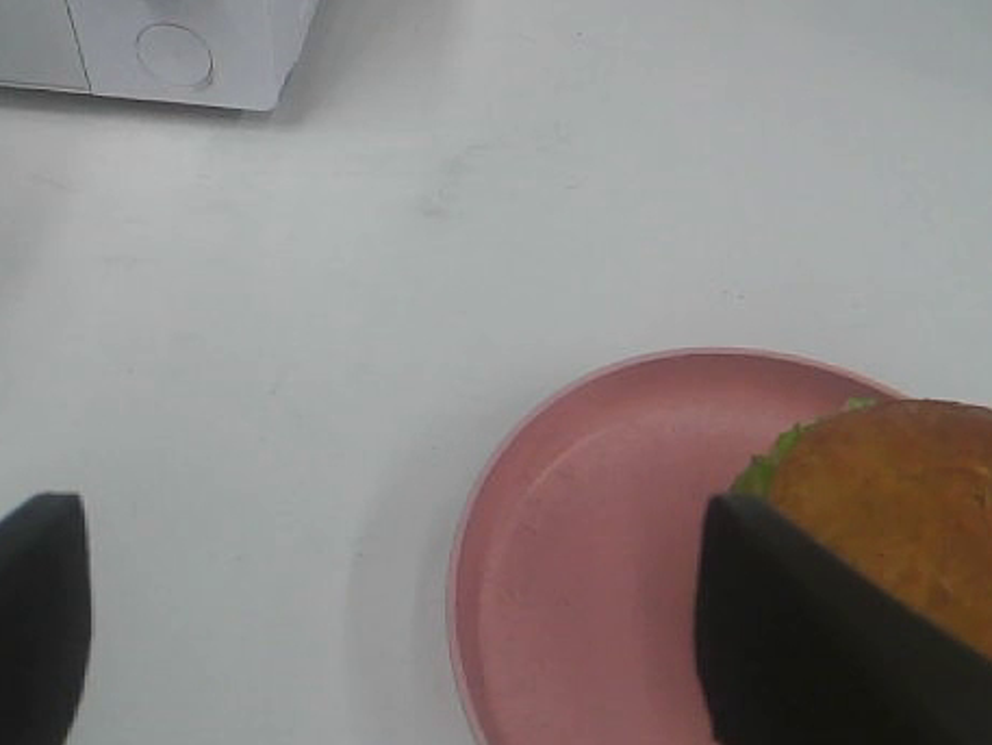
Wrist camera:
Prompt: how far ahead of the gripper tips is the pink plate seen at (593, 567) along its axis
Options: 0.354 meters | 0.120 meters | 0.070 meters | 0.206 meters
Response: 0.206 meters

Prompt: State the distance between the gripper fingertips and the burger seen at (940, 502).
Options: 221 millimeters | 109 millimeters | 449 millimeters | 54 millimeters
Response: 221 millimeters

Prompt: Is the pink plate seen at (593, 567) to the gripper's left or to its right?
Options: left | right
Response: right

